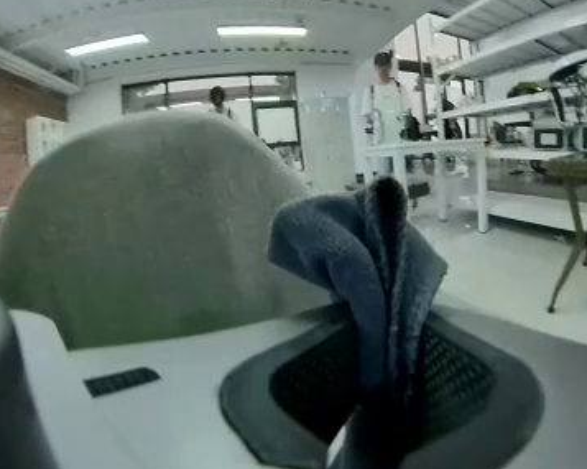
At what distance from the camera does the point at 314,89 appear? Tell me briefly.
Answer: The camera is separated from the point at 314,89 by 4.51 m.
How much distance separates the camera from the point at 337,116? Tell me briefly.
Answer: The camera sees the point at 337,116 at a depth of 4.48 m.
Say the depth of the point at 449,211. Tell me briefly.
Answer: In camera coordinates, the point at 449,211 has a depth of 2.26 m.
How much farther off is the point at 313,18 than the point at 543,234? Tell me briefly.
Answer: The range offset of the point at 313,18 beyond the point at 543,234 is 1.79 m.
